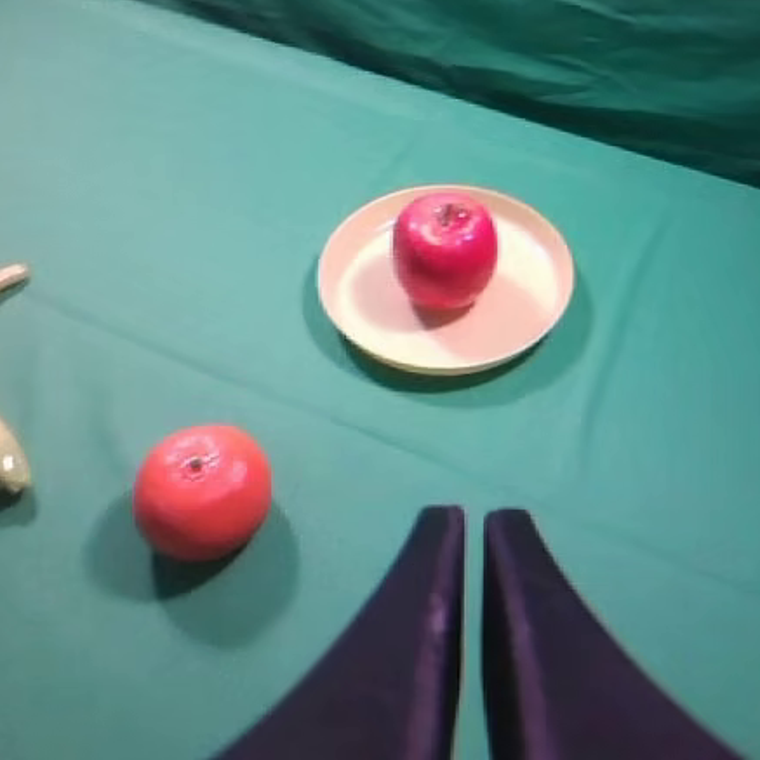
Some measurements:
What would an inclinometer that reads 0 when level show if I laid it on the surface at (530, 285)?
9 deg
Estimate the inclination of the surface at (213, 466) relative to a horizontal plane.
13 deg
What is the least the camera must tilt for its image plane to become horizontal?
37 deg
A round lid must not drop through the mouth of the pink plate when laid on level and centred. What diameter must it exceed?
177 millimeters
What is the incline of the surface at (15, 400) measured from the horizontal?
0 deg
